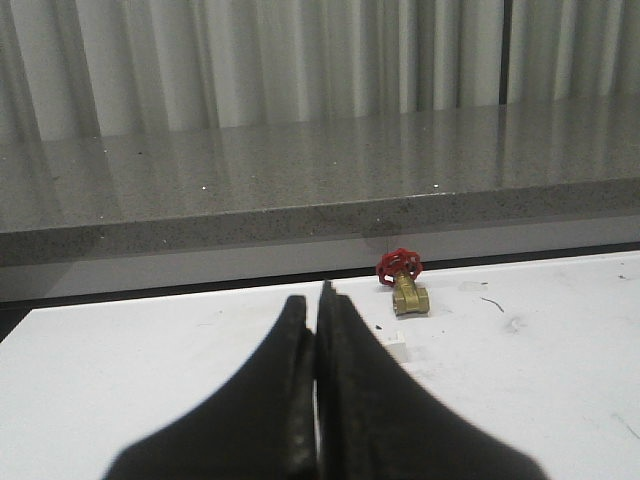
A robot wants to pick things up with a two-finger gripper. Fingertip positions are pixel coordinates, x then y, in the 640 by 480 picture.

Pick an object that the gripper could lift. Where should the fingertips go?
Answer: [[382, 296], [437, 297]]

